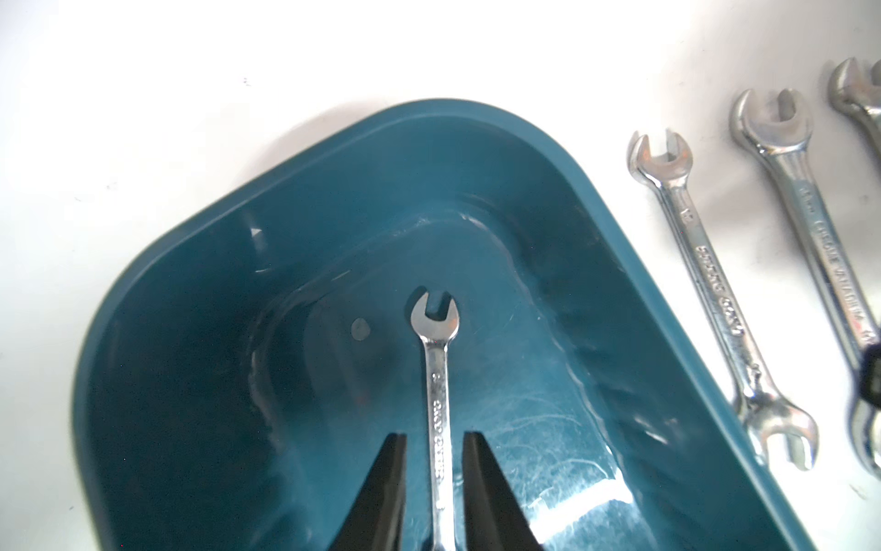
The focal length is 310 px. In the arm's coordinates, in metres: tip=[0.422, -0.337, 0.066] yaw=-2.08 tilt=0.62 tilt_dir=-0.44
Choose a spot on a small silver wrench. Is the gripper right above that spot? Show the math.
Small silver wrench: at (436, 372)
Where the gripper would land: (441, 406)
Gap right in the image: about -0.003 m
Gap up in the image: about 0.013 m
Image right, in the arm's axes = (cos(yaw), sin(yaw)) = (cos(-2.08), sin(-2.08)) = (-0.487, -0.873)
Image up, in the arm's axes = (-sin(yaw), cos(yaw)) = (0.873, -0.487)
Move = gap right * image right + gap up * image up = -0.003 * (-0.487, -0.873) + 0.013 * (0.873, -0.487) = (0.013, -0.004) m
Goal = tip + move = (0.422, -0.337) + (0.013, -0.004) = (0.435, -0.341) m
Distance to move = sqrt(0.013^2 + (-0.004)^2) = 0.014 m
Lined up (within 0.02 m)? 0.014 < 0.02, so yes
